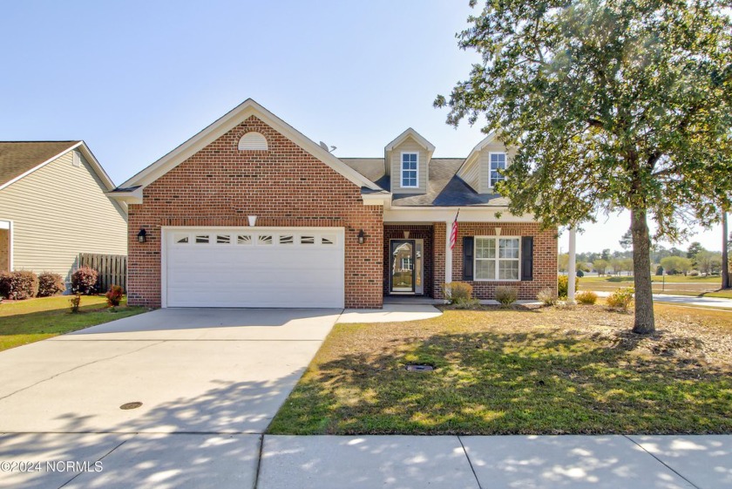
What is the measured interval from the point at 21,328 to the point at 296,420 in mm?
8139

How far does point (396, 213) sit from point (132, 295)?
8212mm

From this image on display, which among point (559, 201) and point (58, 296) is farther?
point (58, 296)

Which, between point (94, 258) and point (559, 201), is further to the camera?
point (94, 258)

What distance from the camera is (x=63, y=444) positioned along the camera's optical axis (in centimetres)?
346

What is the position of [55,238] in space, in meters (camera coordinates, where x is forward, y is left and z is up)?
(16.80, 12.92, 0.25)

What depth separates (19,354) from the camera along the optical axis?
636cm

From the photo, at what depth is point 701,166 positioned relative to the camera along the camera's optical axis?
636 cm

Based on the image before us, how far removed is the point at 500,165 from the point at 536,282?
4.31 meters

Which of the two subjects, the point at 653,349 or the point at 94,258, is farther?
the point at 94,258

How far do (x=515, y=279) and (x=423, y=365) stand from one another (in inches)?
364

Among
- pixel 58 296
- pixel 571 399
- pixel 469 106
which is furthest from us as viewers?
pixel 58 296

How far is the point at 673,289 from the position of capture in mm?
27719

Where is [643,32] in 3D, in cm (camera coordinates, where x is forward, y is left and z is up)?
(677, -465, 355)

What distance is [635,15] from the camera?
680cm

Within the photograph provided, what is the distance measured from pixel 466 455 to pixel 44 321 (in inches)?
409

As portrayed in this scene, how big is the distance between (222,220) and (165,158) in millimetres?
2310

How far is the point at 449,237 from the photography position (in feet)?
42.3

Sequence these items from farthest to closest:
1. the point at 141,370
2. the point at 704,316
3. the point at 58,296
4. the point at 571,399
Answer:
the point at 58,296 → the point at 704,316 → the point at 141,370 → the point at 571,399

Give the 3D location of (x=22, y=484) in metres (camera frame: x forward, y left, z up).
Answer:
(2.89, 2.46, -1.72)

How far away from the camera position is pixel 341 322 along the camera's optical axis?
932cm

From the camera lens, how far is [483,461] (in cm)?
319

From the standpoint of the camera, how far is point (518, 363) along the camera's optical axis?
597 cm
